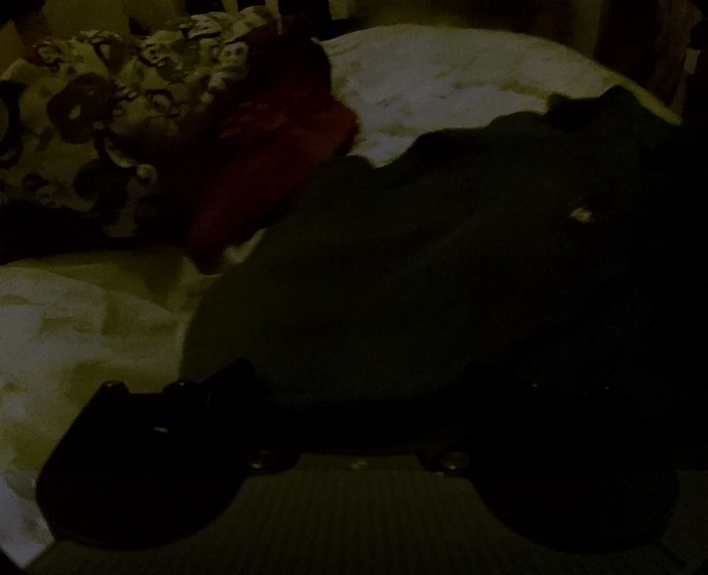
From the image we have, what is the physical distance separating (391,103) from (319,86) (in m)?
0.133

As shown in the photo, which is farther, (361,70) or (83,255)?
(361,70)

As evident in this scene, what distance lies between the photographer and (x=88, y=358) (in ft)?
0.462

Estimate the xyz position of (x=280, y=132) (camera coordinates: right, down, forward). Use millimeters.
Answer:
(-90, -182, 340)

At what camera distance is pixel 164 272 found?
291 mm

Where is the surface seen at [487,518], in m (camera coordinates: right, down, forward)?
(0.024, 0.042, 0.046)

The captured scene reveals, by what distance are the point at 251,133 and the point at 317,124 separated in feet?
0.325

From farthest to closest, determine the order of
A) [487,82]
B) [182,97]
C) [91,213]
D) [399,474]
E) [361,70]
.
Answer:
[361,70] > [487,82] > [182,97] > [91,213] > [399,474]

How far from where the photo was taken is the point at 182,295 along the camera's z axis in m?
0.290

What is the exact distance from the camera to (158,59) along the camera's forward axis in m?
0.256

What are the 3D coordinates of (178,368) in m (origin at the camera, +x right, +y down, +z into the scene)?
(-0.117, 0.051, 0.185)

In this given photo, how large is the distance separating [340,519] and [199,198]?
0.358m

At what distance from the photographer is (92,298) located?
188mm

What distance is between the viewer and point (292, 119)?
1.166ft

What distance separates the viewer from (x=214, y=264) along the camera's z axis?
13.38 inches

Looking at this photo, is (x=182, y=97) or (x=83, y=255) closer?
(x=83, y=255)

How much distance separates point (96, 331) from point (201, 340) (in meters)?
0.078

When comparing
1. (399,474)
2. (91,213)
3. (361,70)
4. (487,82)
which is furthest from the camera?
(361,70)

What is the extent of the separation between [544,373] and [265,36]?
0.462 meters

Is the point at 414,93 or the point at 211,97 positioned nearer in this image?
the point at 211,97

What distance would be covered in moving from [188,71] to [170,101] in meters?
0.048

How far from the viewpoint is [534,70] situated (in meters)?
0.438

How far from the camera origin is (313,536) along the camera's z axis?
0.145 feet
